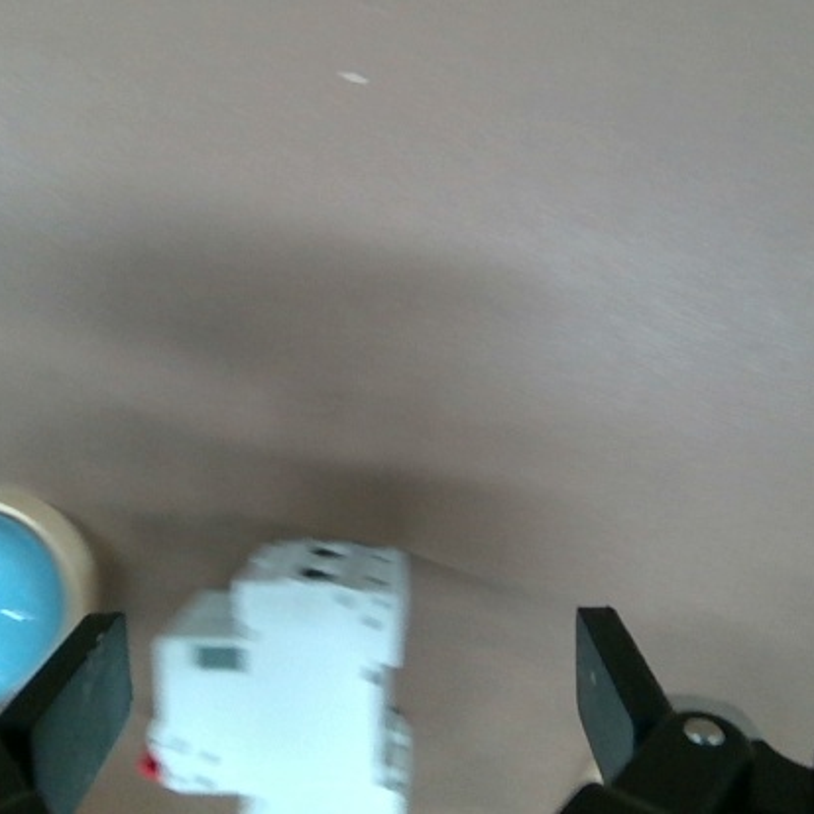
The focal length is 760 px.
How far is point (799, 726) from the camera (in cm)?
23.1
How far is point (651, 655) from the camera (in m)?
0.233
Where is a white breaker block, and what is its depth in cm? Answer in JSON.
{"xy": [272, 667], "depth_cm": 20.5}
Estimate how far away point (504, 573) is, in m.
0.234
